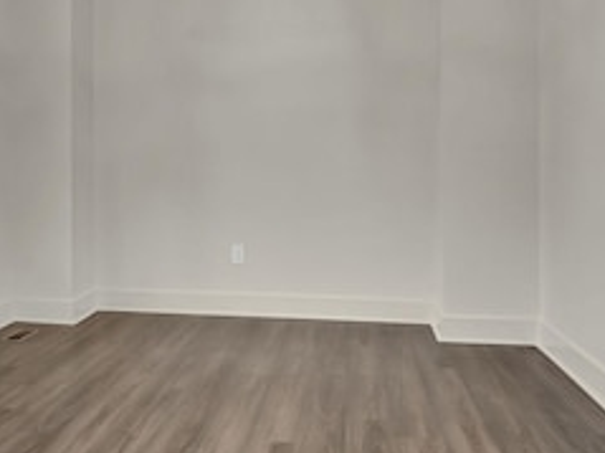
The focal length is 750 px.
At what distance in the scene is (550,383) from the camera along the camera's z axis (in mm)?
3843

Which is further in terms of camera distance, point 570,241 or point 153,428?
point 570,241

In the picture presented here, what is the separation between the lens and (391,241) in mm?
5018

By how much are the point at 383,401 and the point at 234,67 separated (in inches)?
98.8

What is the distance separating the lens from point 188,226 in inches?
201

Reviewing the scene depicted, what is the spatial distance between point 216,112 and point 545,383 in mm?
2563

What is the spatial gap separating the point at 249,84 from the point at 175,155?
0.69 metres

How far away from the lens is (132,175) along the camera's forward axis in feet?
16.7

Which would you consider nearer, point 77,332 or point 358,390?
point 358,390

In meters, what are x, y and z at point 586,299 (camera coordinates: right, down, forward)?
(1.30, 0.33, 3.82)

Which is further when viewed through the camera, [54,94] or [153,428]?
[54,94]

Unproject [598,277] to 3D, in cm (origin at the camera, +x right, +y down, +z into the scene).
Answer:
(129, 21, 362)

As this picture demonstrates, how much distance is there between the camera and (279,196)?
5.04 meters

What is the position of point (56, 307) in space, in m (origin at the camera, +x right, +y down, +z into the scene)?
(-1.59, 0.51, 4.74)

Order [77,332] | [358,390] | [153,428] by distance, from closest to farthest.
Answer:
[153,428]
[358,390]
[77,332]

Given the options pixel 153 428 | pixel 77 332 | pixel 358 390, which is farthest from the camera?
pixel 77 332

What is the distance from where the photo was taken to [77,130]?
4787 mm

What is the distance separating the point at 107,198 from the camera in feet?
16.8

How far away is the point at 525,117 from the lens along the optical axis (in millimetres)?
4530

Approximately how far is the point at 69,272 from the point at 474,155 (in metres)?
2.60

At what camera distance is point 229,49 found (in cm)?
497

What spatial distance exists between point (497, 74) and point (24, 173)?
3009 mm

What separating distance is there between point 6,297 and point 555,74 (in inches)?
138
